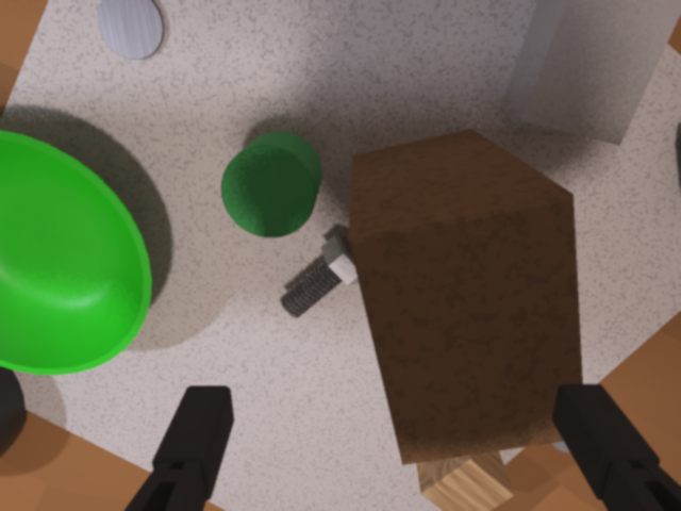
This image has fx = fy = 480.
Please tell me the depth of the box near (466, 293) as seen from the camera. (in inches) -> 4.0 inches
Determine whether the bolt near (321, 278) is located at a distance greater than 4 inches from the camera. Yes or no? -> yes
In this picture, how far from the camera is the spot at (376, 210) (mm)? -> 114 millimetres
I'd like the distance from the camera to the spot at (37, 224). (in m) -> 0.196 metres
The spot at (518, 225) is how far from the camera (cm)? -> 9.7 centimetres
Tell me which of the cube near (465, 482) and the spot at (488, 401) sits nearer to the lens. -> the spot at (488, 401)
